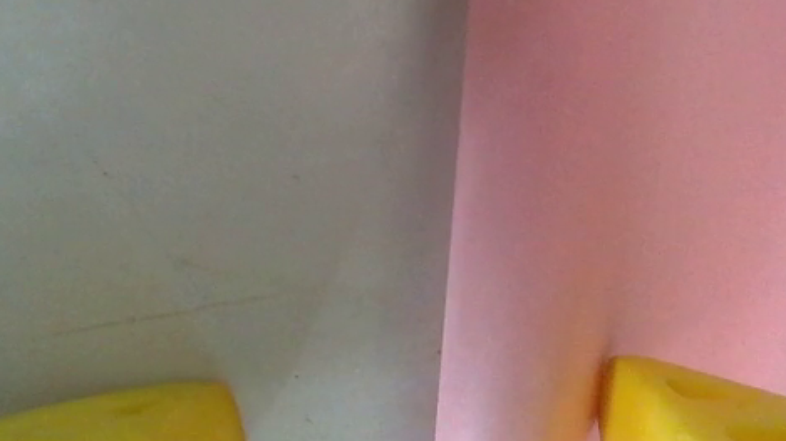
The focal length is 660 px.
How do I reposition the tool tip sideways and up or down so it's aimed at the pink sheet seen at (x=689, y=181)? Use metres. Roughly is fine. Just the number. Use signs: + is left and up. -0.04, +0.03
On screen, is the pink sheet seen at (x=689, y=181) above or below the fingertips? above
